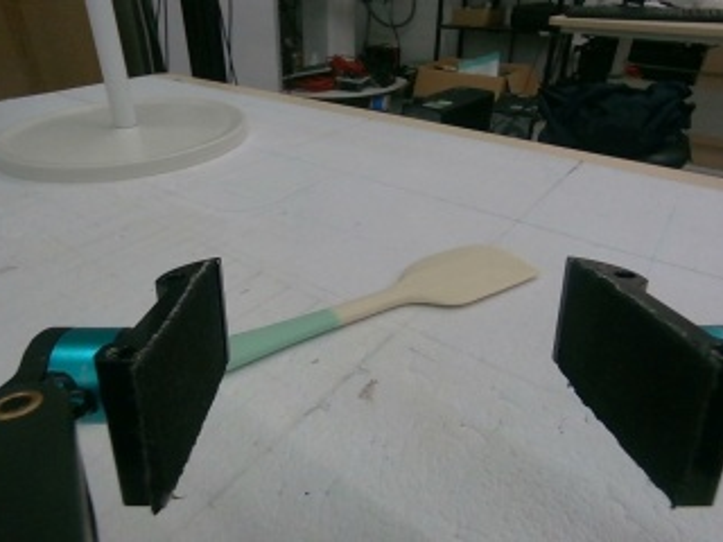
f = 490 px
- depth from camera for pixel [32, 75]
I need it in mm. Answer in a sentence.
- That's 1653 millimetres.
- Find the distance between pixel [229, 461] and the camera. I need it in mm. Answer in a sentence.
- Its depth is about 148 millimetres.
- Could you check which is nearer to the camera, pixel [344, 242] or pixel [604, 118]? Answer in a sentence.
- That's pixel [344, 242].
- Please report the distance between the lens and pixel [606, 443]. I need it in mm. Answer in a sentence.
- That's 156 millimetres.
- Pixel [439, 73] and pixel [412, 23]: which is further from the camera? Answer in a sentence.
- Pixel [412, 23] is further away.
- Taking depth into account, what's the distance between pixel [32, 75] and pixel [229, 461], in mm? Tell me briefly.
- Just about 2011 millimetres.
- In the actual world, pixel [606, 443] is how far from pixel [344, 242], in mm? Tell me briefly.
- Roughly 155 millimetres in a straight line.
